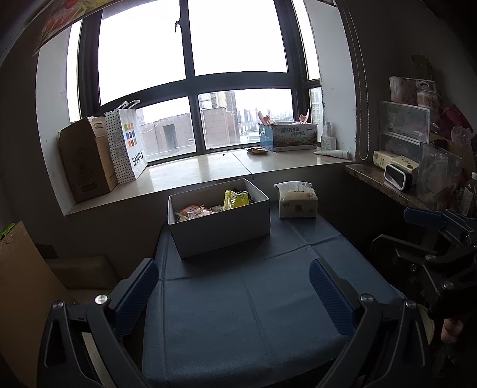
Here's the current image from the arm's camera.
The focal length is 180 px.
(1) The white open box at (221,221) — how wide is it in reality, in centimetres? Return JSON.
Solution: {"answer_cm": 28.5}
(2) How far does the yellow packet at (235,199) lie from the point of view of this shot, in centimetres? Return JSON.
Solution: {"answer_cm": 58.2}
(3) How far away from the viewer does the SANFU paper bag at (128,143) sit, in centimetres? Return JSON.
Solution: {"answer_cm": 81.5}
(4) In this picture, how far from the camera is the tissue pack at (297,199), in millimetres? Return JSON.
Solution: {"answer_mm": 593}
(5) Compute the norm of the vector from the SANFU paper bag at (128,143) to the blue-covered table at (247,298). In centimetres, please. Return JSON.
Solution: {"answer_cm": 91.8}
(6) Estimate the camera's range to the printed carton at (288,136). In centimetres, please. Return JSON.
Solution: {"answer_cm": 95.7}
